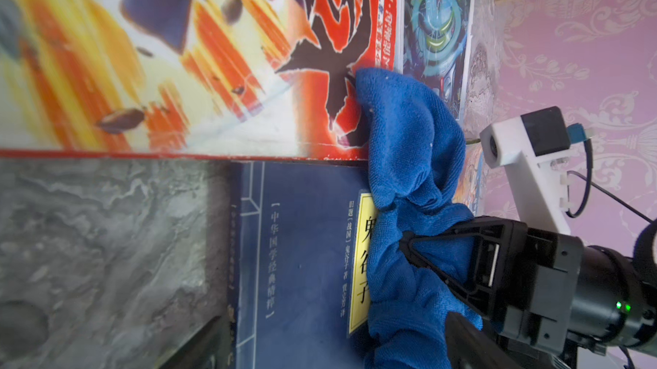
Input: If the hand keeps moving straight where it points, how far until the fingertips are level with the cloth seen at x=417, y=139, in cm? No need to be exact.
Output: 9
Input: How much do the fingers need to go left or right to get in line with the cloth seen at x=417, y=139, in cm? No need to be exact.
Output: right by 5
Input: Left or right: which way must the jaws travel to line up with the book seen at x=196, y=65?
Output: left
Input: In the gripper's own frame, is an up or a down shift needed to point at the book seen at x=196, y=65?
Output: up
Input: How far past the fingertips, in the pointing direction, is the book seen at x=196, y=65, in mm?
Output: 21
